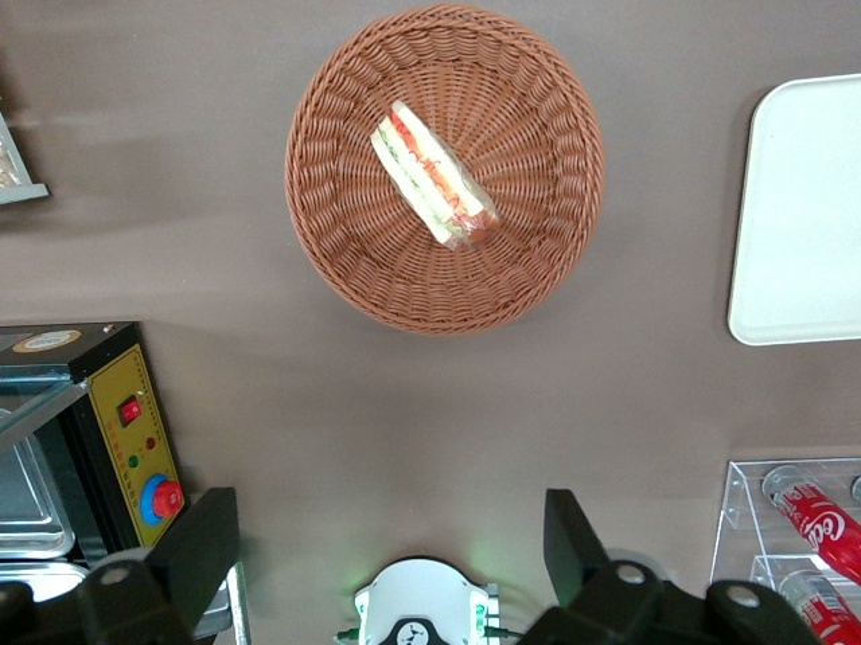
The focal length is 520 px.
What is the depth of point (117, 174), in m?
0.545
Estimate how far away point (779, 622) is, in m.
0.089
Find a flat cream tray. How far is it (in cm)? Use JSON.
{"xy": [809, 202], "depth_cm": 52.1}
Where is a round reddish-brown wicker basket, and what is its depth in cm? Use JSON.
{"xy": [350, 255], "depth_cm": 53.9}
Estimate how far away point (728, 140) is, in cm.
50.5
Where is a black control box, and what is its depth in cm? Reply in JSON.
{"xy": [128, 444], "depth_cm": 58.2}
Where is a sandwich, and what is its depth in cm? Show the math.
Pixel: (433, 178)
Endpoints: (404, 197), (453, 157)
Span in pixels = √((453 − 404)² + (197 − 157)²) = 63 px
Real span ≈ 5.3 cm
Depth = focal length × real span ÷ span in pixels = 520 × 5.3 ÷ 63 = 43.7 cm
